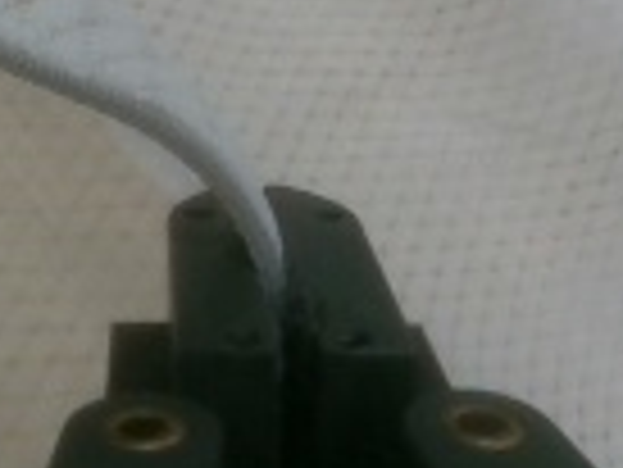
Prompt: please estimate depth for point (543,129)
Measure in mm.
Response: Point (543,129) sits about 244 mm away.

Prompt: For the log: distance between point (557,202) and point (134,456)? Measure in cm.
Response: Just about 18.3 cm.

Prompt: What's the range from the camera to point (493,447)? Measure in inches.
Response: That's 2.8 in.

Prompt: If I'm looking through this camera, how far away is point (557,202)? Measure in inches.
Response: Estimated at 9.3 in.

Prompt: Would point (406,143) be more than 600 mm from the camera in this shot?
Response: no

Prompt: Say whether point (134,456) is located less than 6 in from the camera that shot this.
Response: yes

